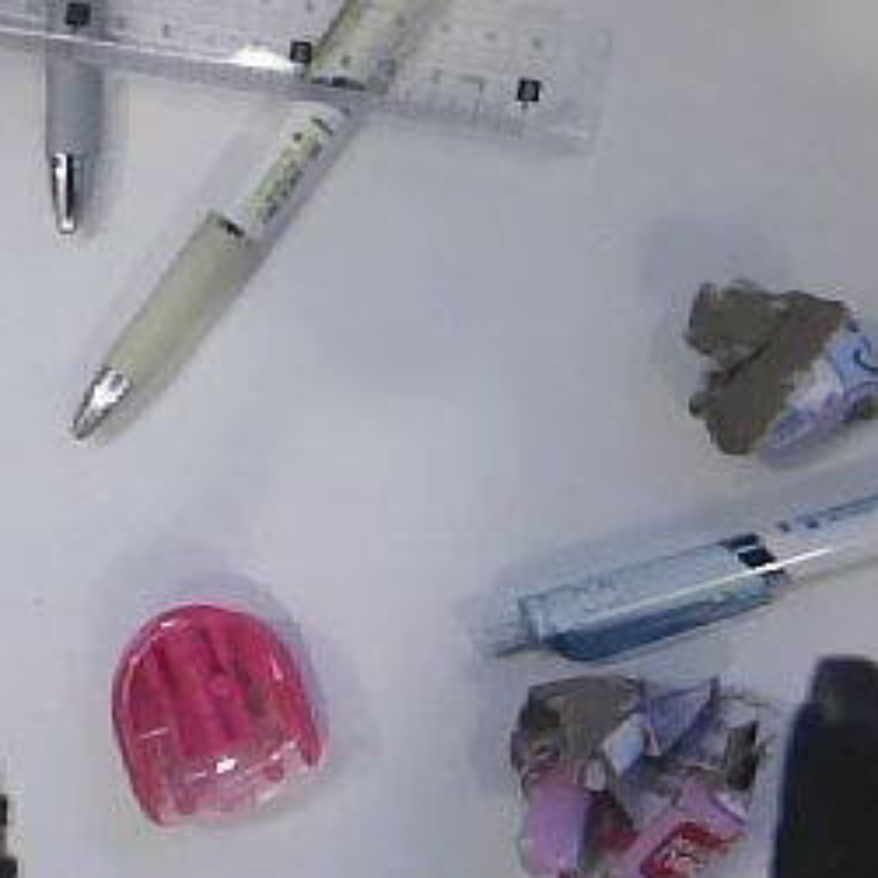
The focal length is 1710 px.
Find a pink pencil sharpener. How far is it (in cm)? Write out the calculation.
Position in the image: (218, 708)
Opposite edges: (185, 607), (243, 809)
Size in pixels = sqrt((243 - 185)^2 + (809 - 607)^2) = 210 px
Real size ≈ 4.1 cm
Distance from the camera = focal length * real size / size in pixels = 1710 * 4.1 / 210 = 33.4 cm
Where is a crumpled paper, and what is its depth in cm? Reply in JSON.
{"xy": [641, 781], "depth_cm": 32.2}
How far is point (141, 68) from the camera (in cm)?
37.1
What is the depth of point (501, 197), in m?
0.37
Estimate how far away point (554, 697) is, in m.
0.33
